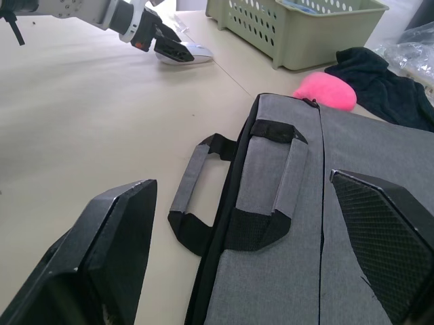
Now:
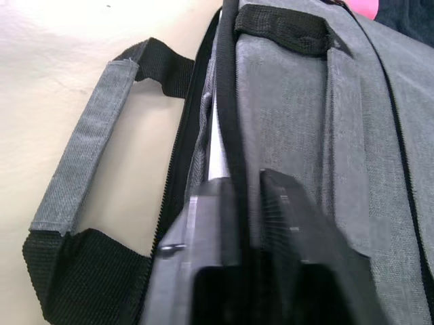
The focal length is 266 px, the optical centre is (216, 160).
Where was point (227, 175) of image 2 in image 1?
[243, 196]
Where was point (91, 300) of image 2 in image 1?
[192, 243]
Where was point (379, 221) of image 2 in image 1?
[312, 219]
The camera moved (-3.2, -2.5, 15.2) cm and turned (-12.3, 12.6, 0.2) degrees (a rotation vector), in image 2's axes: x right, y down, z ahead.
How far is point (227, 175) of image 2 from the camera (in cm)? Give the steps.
In image 1: (243, 196)
Lens distortion: small
With the camera's turn undone = (243, 196) rotated by (12.3, -12.6, -0.2) degrees = (184, 138)
Parallax in x = 184 - 227 = -43 px
Pixels from centre = 184 - 216 = -32 px
Depth = (focal length * move right - pixels from centre * move ahead) / parallax = (266 * (-3.2) - (-32) * 15.2) / (-43) = (-851.2 - (-486.4)) / (-43) = -364.8 / (-43) = 8.5 cm
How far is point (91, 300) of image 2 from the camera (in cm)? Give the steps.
In image 1: (192, 243)
Lens distortion: small
With the camera's turn undone = (192, 243) rotated by (12.3, -12.6, -0.2) degrees = (133, 186)
Parallax in y = 186 - 300 = -114 px
Pixels from centre = 186 - 160 = 26 px
Depth = (focal length * move down - pixels from centre * move ahead) / parallax = (266 * (-2.5) - 26 * 15.2) / (-114) = (-665 - 395.2) / (-114) = -1060.2 / (-114) = 9.3 cm
